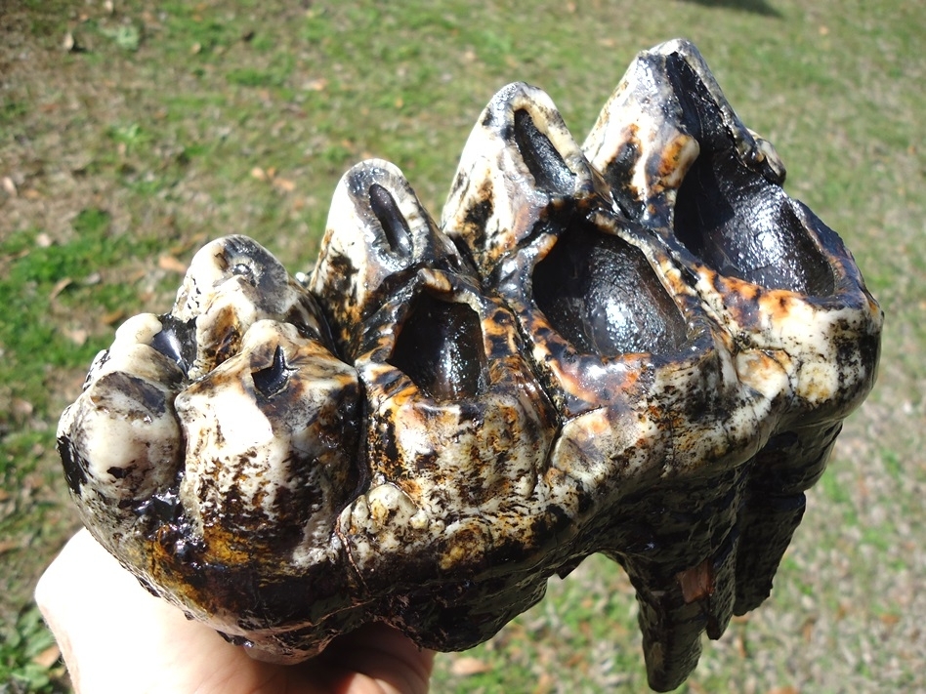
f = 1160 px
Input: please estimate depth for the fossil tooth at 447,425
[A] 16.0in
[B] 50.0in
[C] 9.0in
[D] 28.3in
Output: C
